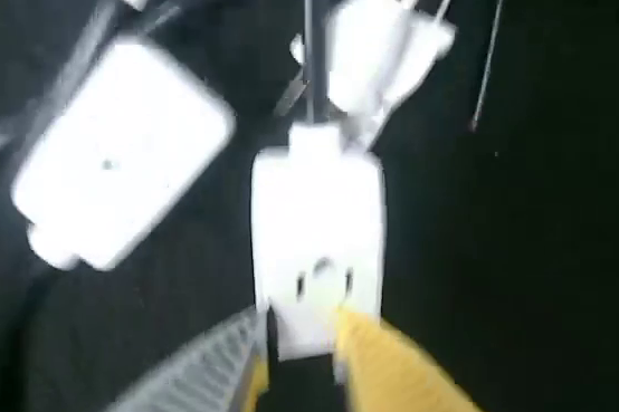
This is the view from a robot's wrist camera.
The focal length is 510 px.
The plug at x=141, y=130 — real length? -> about 5.3 cm
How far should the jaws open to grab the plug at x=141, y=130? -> about 2.8 cm
